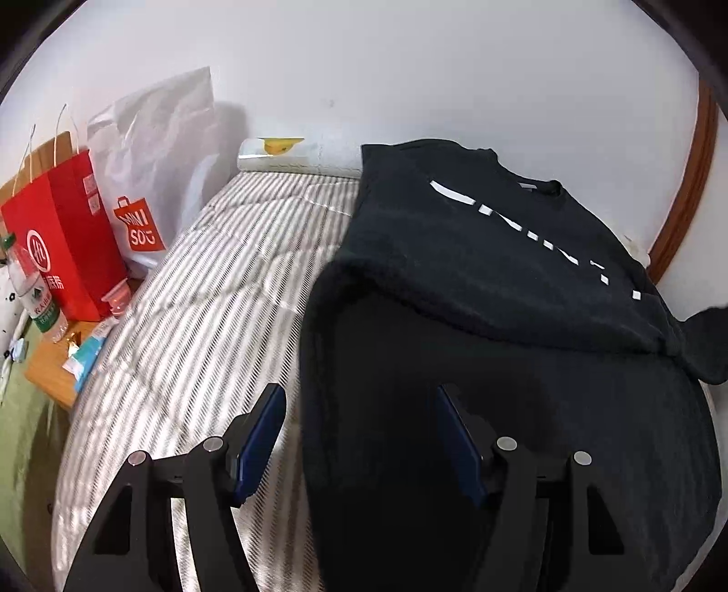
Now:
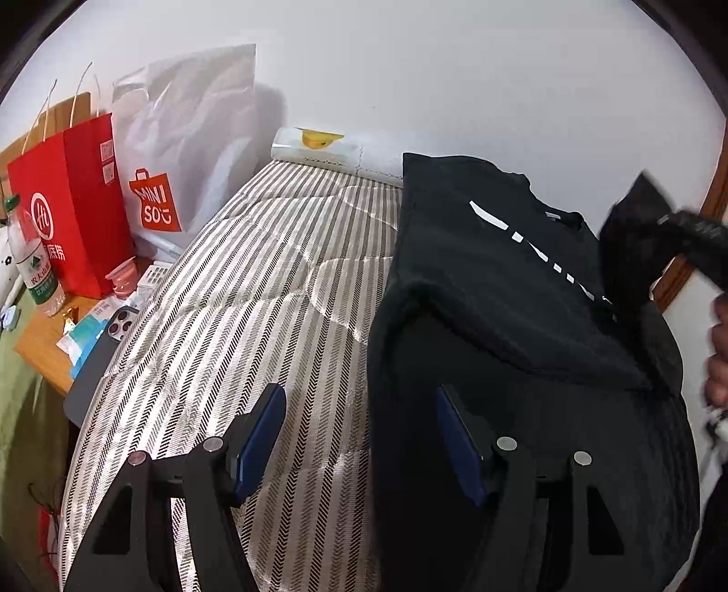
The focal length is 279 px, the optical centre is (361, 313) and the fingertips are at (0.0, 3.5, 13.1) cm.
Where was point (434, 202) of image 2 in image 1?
[390, 186]
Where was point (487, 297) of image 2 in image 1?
[443, 269]
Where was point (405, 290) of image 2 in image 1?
[339, 267]
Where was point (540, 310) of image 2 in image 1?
[509, 277]
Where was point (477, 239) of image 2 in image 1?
[438, 216]
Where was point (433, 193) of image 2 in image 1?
[390, 178]
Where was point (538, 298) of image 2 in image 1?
[507, 266]
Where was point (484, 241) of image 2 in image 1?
[448, 217]
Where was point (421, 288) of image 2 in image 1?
[355, 264]
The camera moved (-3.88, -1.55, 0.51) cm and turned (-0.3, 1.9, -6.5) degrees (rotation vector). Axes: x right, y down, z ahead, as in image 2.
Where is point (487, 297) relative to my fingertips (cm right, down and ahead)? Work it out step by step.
In image 1: (443, 269)
Lens distortion: too large to triangulate
Depth by eye ≈ 20.2 cm
Right of the camera ≈ 9.9 cm
Down from the camera ≈ -1.2 cm
Offset = (right, down, depth) - fingertips = (9.9, -1.2, 20.2) - (0.0, 3.5, 13.1) = (9.9, -4.7, 7.1) cm
Between the fingers? no
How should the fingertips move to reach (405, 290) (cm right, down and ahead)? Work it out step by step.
In image 1: (339, 267)
Lens distortion: small
With the camera's turn undone = (339, 267) rotated by (0.3, -1.9, 6.5) degrees = (335, 263)
Shift in x = 335 - 405 = -70 px
Pixels from centre = 335 - 361 = -26 px
Depth = (focal length * move right - pixels from centre * move ahead) / shift = (279 * (-3.88) - (-26) * 0.51) / (-70) = (-1082.52 - (-13.26)) / (-70) = -1069.26 / (-70) = 15.3 cm
Right of the camera = (x - centre x) * depth / focal length = (405 - 361) * 15.3 / 279 = 2.4 cm
Down from the camera = (y - centre y) * depth / focal length = (290 - 313) * 15.3 / 279 = -1.3 cm
Offset = (right, down, depth) - fingertips = (2.4, -1.3, 15.3) - (0.0, 3.5, 13.1) = (2.4, -4.8, 2.2) cm
Between the fingers? no
